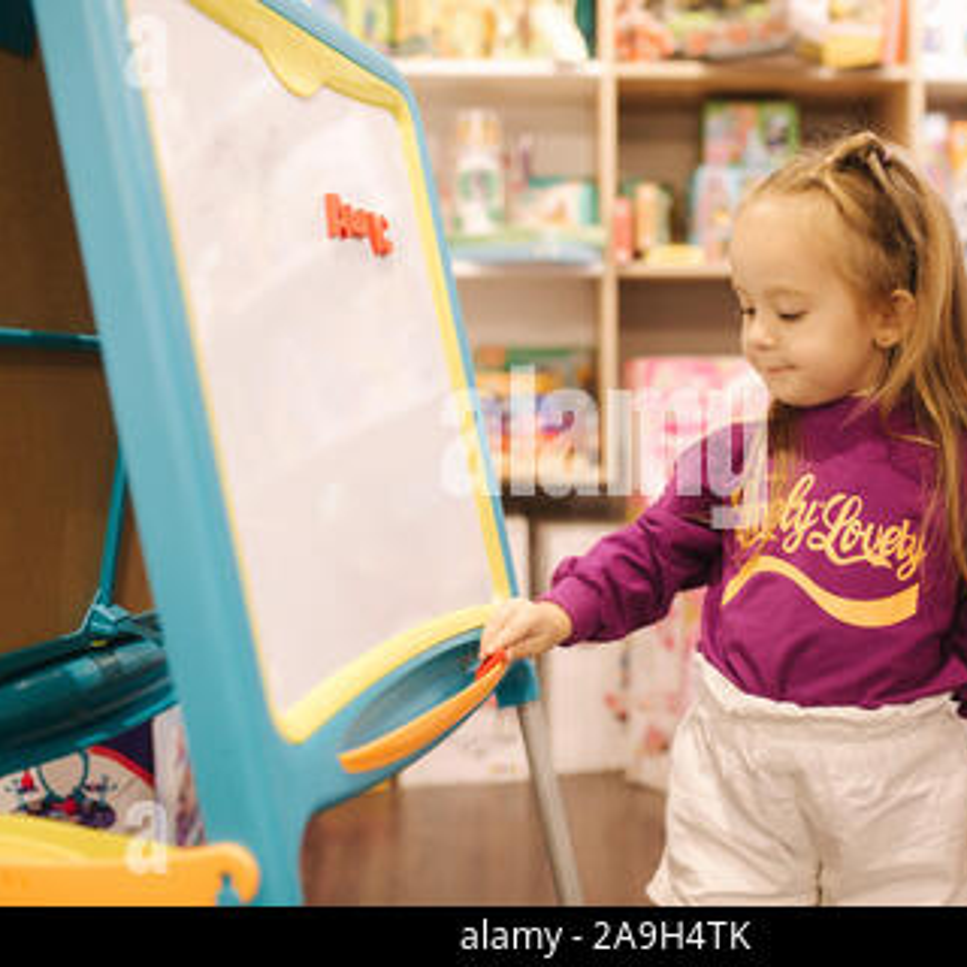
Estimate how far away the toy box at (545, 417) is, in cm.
224.2
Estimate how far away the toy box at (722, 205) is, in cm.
224.0
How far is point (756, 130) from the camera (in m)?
2.31
